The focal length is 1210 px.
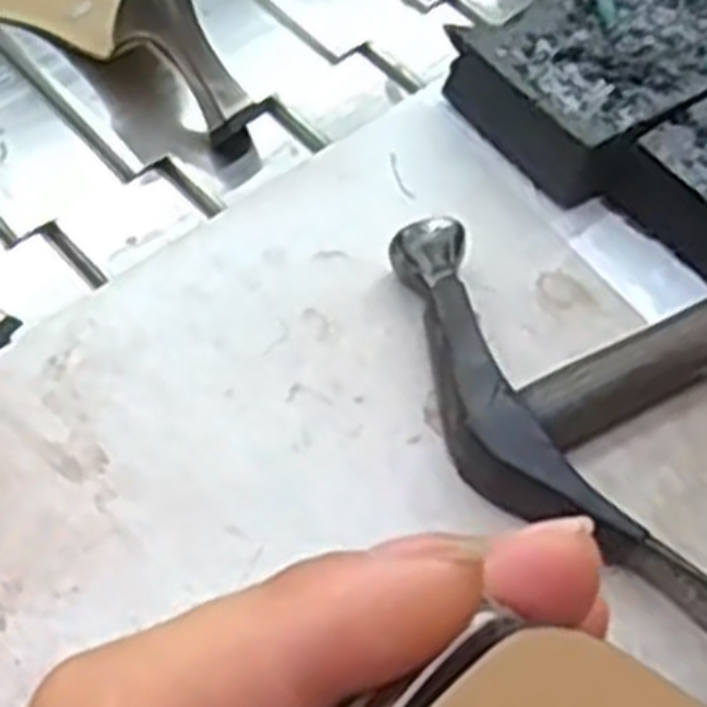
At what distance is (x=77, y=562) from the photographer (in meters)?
0.374

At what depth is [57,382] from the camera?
409 millimetres

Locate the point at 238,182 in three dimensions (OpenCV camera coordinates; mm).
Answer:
(-53, -79, 555)

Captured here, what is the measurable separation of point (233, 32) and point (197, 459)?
0.916ft

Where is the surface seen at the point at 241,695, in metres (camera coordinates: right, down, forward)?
(-0.012, 0.036, 0.128)

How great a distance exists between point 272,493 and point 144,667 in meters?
0.272

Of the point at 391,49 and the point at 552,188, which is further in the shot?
the point at 391,49

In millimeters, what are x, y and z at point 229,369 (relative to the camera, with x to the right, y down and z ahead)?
(-44, 6, 422)

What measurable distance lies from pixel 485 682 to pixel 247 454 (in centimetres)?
27.3

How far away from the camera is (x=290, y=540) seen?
0.391 m

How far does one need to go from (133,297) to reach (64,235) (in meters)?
0.096

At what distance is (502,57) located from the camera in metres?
0.483

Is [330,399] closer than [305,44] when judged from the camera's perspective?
Yes

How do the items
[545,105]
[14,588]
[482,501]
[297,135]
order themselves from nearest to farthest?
[14,588], [482,501], [545,105], [297,135]

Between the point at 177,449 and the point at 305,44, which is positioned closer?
the point at 177,449

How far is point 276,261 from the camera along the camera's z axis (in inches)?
17.72

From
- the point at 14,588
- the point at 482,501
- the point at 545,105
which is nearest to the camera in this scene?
the point at 14,588

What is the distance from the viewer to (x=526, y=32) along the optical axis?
0.494m

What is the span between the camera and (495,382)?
1.344 ft

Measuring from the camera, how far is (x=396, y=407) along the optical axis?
0.427 meters

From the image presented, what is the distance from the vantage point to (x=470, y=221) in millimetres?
477

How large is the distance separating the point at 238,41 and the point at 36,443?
277 mm

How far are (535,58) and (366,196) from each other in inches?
3.45
